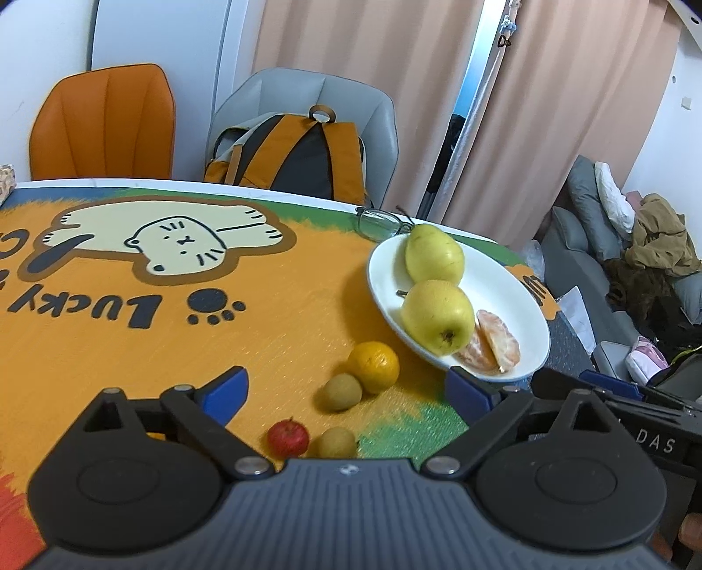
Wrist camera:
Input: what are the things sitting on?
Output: they're on a table with a mostly orange cover that has a cartoon animal and a paw print on it.
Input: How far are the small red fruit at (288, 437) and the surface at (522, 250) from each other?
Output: approximately 210.7 cm
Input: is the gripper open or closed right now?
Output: it's open
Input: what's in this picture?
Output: a gripper in front of a table with a colorful cartoon cover, some small round fruits, and a white plate holding more fruit, with chairs and curtains behind.
